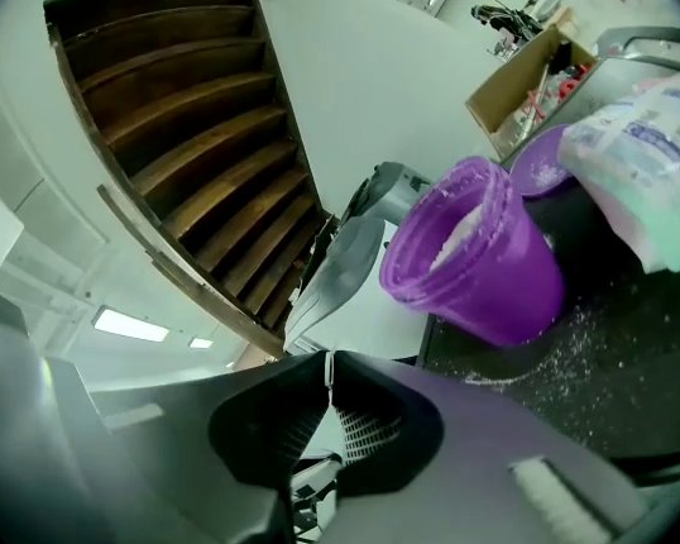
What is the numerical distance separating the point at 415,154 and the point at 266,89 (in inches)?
45.68

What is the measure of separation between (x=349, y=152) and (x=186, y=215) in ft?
3.917

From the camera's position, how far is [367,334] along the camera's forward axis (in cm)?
51.1

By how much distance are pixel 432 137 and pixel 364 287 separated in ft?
4.019

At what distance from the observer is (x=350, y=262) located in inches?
19.84

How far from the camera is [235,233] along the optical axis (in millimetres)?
1133

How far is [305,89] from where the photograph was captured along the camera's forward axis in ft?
3.289

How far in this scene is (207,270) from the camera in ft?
3.261

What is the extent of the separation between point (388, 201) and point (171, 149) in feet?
3.931

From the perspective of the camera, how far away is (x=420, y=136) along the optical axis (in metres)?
1.057

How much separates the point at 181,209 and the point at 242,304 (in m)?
0.735

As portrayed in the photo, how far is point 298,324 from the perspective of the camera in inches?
23.97

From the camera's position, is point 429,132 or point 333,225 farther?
point 429,132

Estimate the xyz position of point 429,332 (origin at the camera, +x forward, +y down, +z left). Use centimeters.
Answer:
(31.7, 10.8, -15.8)

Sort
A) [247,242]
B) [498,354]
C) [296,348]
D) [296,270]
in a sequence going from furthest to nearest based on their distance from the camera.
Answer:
[296,270], [247,242], [296,348], [498,354]

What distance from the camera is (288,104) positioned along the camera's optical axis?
1.080 meters

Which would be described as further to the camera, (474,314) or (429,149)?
(429,149)

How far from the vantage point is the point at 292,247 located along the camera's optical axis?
1.746 m

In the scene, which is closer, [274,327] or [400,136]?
[400,136]

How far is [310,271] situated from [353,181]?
116.6 centimetres

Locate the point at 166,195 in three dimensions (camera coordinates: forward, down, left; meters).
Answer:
(0.708, -0.371, 0.873)

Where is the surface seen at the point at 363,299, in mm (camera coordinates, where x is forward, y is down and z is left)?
(476, 68, -59)

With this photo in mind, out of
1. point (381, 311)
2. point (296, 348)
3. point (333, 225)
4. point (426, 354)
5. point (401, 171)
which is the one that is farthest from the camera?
point (401, 171)
